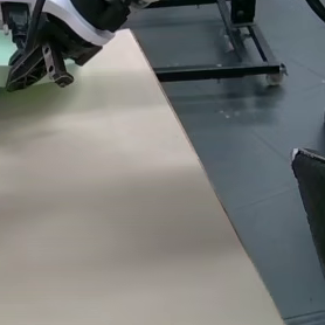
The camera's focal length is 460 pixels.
The depth of the point at (178, 122) is 16.5 inches.
The depth of the point at (35, 19) is 13.6 inches.
The depth of the point at (30, 144) is 16.0 inches.
The depth of the point at (185, 167) is 14.4 inches.
The depth of the point at (82, 108) is 17.8 inches.
